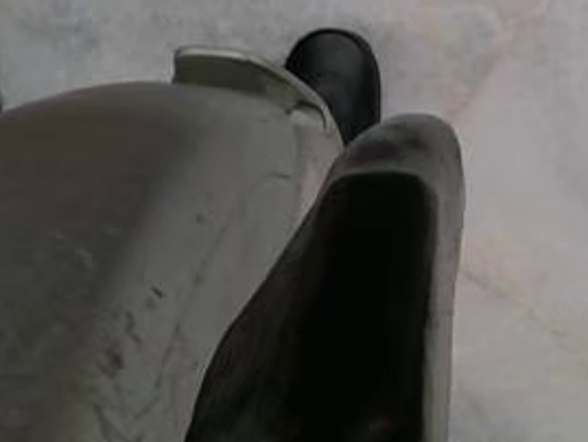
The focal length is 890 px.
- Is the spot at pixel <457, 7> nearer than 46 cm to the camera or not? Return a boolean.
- False
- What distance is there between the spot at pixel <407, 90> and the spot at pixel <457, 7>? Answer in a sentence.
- I get 6.7 cm.
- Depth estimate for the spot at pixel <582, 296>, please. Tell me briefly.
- Depth: 62.2 cm.
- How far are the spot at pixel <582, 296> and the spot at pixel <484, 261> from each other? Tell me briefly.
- approx 7.6 cm
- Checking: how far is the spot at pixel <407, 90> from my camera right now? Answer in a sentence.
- It's roughly 60.4 cm from the lens.
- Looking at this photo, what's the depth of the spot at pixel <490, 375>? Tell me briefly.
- 65.1 cm or so.
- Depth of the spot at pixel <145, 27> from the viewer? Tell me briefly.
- Looks like 62.4 cm.
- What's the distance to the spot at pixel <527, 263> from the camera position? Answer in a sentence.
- The depth is 62.3 cm.
